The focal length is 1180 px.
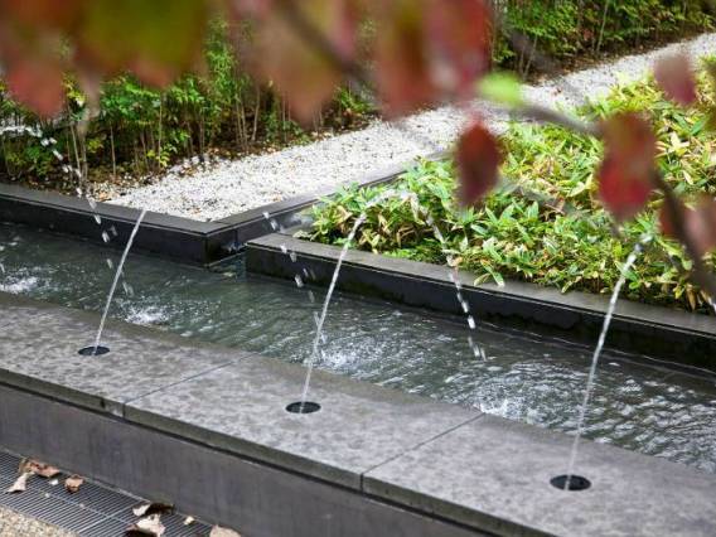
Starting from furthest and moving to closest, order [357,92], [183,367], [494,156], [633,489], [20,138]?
[357,92] > [20,138] > [183,367] > [633,489] > [494,156]

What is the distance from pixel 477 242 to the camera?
22.9 feet

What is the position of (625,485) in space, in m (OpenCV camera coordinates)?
(0.83, 0.67, 3.64)

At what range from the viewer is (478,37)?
894 mm

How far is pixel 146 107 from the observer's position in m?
9.63

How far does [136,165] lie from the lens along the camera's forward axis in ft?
32.6

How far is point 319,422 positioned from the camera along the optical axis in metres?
4.20

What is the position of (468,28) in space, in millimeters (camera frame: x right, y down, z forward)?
(84, -182, 896)

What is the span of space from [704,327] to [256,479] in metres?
2.56

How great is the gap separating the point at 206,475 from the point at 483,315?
2.47m

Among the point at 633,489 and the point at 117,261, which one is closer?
the point at 633,489

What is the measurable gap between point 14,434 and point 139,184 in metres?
4.94

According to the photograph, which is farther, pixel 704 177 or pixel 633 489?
pixel 704 177

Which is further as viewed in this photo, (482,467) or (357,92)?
(357,92)

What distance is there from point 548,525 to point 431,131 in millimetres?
8105

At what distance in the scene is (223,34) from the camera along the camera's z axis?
1854mm

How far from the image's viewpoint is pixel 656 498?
355cm

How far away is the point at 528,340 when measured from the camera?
20.0 feet

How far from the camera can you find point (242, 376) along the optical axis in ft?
15.4

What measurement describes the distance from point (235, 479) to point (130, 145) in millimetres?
6611

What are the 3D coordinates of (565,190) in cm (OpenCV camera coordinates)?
(127, -48, 725)

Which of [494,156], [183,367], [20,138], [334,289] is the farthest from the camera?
[20,138]

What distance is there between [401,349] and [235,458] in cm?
197
